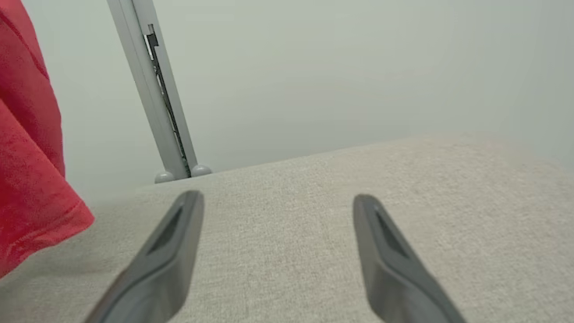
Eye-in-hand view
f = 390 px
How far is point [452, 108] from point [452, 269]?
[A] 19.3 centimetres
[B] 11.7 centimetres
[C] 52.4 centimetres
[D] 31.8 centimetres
[C]
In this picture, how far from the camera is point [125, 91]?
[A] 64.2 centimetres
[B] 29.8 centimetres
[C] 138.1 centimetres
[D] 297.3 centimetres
[A]
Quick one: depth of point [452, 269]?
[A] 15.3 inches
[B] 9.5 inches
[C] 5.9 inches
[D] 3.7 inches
[B]
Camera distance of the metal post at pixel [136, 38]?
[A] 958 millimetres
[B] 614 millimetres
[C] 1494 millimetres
[B]
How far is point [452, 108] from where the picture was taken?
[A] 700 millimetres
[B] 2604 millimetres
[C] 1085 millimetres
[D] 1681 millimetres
[A]
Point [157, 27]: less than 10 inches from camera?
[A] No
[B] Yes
[A]
